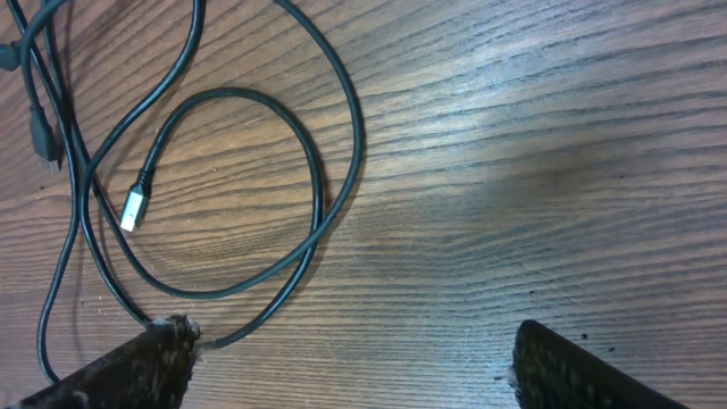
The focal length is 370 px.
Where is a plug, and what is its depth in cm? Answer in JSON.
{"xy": [47, 148], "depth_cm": 24.2}
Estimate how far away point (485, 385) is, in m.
0.169
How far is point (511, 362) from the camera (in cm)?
16.3
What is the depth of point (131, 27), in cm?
21.0
